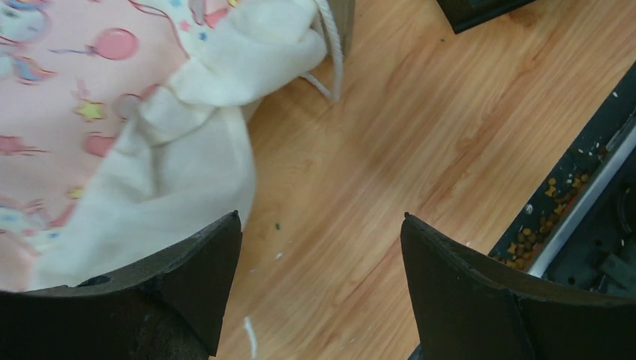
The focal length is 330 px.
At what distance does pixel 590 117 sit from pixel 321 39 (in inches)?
10.77

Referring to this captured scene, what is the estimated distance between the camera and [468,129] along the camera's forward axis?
0.296m

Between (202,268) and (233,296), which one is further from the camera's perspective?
(233,296)

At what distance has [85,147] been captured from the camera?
14.3 centimetres

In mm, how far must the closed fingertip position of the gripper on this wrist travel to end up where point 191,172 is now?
69

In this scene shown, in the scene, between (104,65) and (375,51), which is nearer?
(104,65)

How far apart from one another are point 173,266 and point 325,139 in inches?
8.87

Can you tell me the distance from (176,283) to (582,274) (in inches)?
12.55

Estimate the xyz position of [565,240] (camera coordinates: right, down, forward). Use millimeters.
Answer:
(209, 49, 278)

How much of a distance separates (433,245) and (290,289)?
19.6cm

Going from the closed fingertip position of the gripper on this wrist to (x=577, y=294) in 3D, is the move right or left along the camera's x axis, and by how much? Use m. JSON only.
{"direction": "right", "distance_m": 0.054}

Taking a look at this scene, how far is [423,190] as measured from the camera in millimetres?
288

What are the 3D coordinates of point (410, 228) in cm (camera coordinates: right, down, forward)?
(3.5, 1.8, 13.3)

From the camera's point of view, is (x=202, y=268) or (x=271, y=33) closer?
(x=202, y=268)

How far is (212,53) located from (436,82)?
0.717 feet

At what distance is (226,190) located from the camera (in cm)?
16.2

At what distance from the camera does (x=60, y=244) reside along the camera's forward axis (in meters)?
0.153

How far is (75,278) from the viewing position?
0.153 m

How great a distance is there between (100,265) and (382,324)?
0.210 m

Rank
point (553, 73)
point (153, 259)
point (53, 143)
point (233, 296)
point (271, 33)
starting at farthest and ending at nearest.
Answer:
point (553, 73) → point (233, 296) → point (271, 33) → point (53, 143) → point (153, 259)

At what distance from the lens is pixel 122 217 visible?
15.4 centimetres

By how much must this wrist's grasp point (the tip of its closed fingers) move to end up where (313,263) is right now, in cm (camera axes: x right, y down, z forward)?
(-0.7, 5.2, 13.1)

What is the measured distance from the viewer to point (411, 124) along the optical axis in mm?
298

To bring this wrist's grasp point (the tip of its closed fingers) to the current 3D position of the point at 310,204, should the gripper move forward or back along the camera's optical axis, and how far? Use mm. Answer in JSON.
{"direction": "forward", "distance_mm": 139}

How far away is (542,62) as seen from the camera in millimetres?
304

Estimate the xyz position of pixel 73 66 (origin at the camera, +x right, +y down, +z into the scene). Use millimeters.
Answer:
(-105, -49, 134)

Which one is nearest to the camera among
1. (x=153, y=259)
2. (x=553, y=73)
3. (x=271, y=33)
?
(x=153, y=259)
